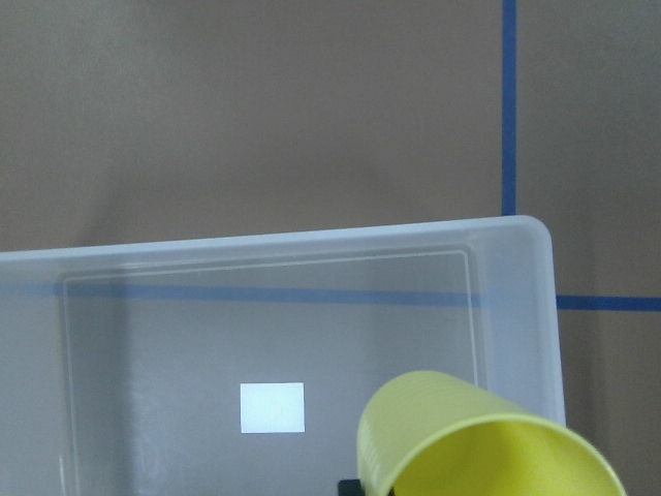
(1) How far from the camera would you say point (565, 407) is?
(a) 1.038 metres
(b) 0.337 metres
(c) 0.591 metres
Solution: (b) 0.337 metres
(2) Are the camera and point (372, 142) separated by more than 0.7 metres?
(a) Yes
(b) No
Solution: (b) No
(3) Estimate the camera's range to point (480, 96).
(a) 0.203 metres
(b) 0.952 metres
(c) 0.569 metres
(d) 0.340 metres
Solution: (d) 0.340 metres
(4) I'm checking: point (562, 440) further than 0.1 metres from the camera?
(a) Yes
(b) No
Solution: (a) Yes
